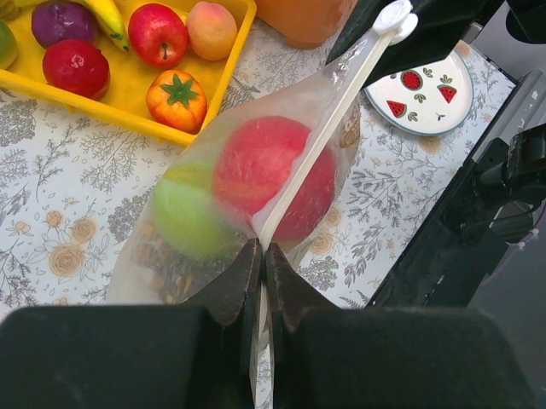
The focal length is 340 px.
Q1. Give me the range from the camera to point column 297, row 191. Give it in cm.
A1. 13.6cm.

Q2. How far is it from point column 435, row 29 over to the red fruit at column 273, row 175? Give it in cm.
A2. 12.3cm.

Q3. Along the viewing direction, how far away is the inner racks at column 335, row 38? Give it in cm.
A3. No inner racks in view, so I can't say.

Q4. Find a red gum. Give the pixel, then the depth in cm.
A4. No red gum in view, so I can't say.

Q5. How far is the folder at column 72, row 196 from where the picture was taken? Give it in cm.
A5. This photo doesn't show any folder.

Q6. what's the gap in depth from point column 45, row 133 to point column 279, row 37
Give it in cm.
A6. 10.6cm.

